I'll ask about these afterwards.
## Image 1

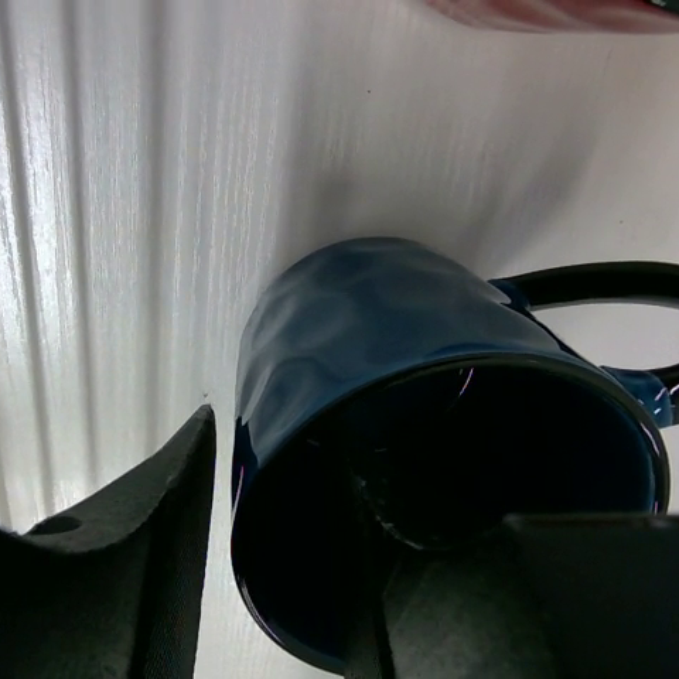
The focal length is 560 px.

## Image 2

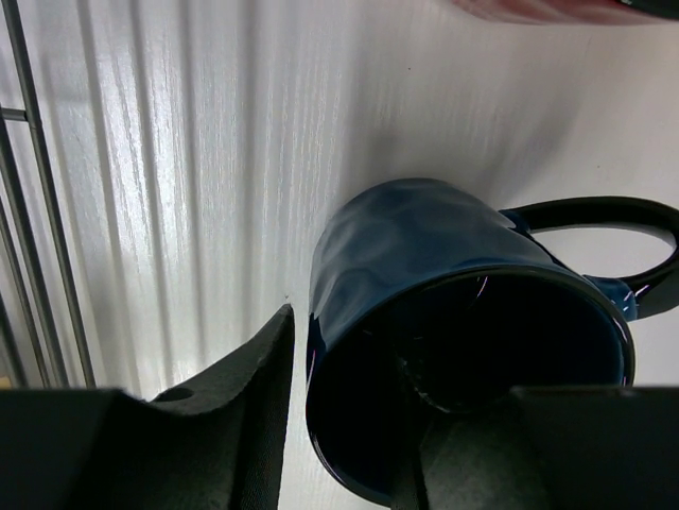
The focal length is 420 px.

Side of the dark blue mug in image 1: right.
